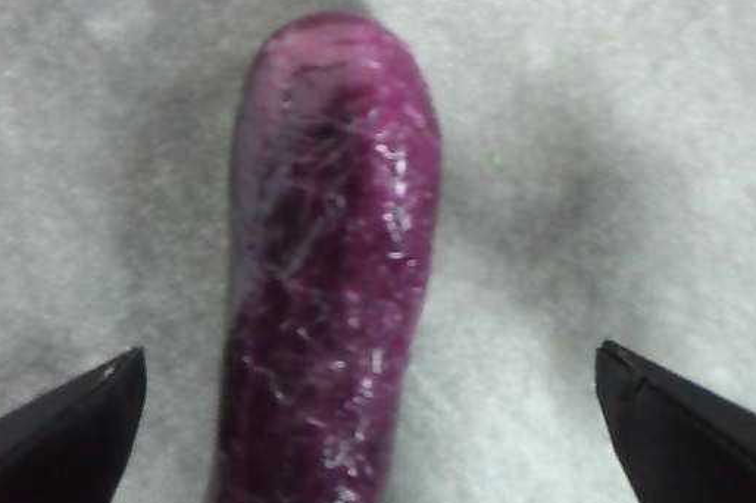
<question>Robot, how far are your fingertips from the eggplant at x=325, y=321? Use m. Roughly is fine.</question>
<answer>About 0.02 m.</answer>
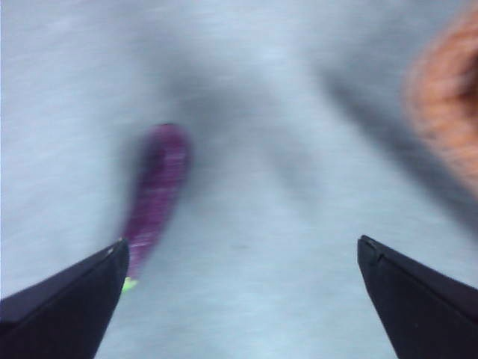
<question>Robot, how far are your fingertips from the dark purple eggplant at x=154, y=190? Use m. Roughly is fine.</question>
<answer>About 0.19 m.</answer>
